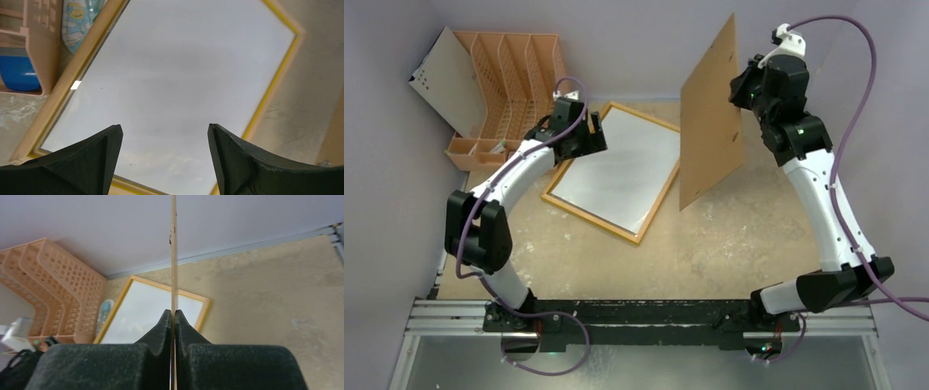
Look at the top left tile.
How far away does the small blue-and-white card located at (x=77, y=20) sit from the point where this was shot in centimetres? 24.1 centimetres
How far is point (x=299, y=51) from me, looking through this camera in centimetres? 37.5 centimetres
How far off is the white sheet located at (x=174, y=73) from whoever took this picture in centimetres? 29.5 centimetres
